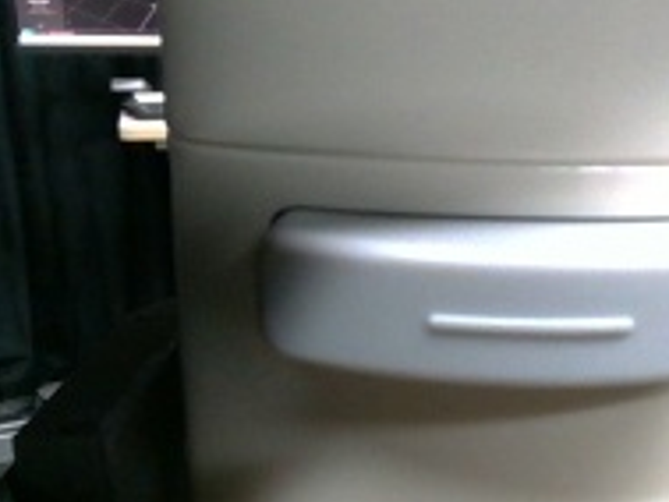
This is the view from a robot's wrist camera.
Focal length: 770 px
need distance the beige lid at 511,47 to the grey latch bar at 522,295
1.6 cm
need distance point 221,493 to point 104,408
1.4 cm
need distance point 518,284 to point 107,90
178.9 cm
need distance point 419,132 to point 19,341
190.6 cm
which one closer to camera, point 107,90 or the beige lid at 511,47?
The beige lid at 511,47
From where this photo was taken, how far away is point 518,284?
5.1 cm
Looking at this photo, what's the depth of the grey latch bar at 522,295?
5.1 cm
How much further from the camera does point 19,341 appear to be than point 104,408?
172.7 cm
